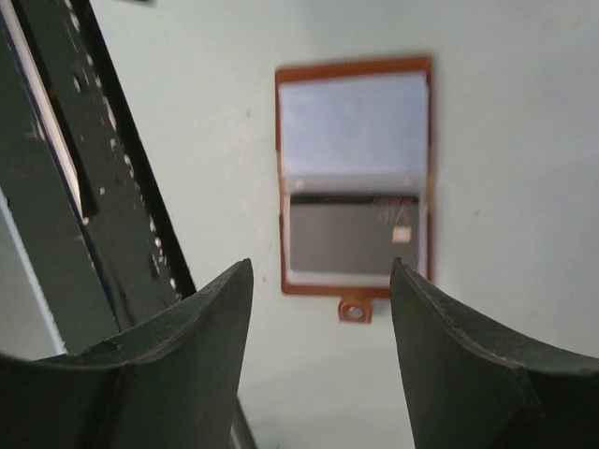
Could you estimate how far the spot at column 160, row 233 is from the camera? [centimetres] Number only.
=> 31.7
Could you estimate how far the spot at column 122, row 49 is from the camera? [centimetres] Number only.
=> 30.8
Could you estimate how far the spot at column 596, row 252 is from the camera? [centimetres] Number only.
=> 23.7
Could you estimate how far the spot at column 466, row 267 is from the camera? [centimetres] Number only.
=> 25.9
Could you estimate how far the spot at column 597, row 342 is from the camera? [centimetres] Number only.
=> 24.2
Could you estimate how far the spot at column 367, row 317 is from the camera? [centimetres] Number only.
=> 27.4
